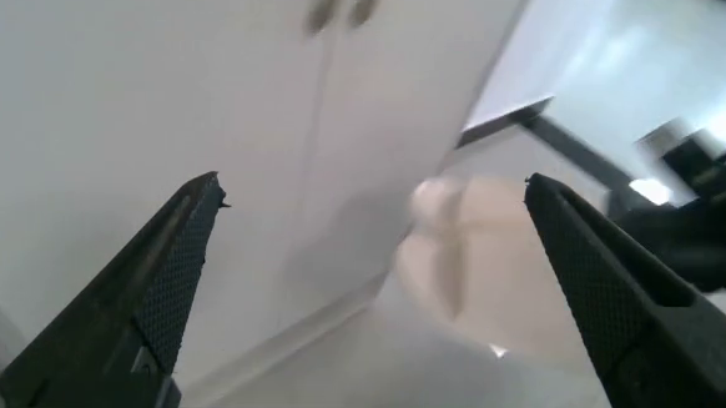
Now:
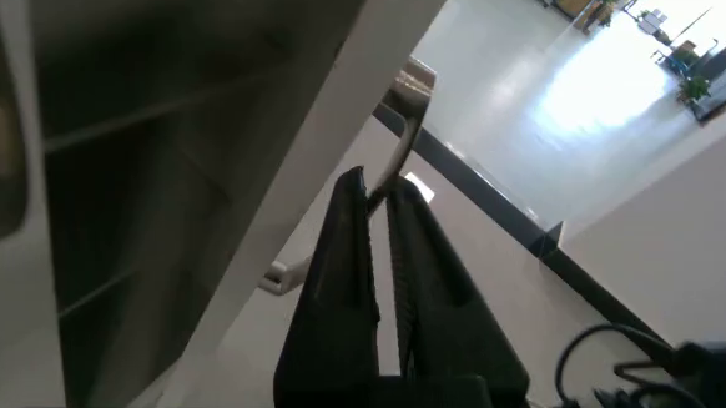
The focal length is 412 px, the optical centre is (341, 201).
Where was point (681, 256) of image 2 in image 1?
out of view
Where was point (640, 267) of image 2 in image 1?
out of view
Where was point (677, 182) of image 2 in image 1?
out of view
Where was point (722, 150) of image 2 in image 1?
out of view
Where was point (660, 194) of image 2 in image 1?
out of view
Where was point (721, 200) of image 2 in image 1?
out of view
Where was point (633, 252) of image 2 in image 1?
out of view
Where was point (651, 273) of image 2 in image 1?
out of view
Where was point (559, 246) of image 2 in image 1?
out of view
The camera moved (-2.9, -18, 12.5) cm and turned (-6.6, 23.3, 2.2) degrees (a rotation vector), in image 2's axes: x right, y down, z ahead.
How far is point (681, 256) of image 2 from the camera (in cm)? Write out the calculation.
Match in image 1: out of view, so can't triangulate
Estimated depth ≈ 119.8 cm
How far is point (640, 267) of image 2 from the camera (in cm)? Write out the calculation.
Match in image 1: out of view, so can't triangulate
Estimated depth ≈ 129.1 cm
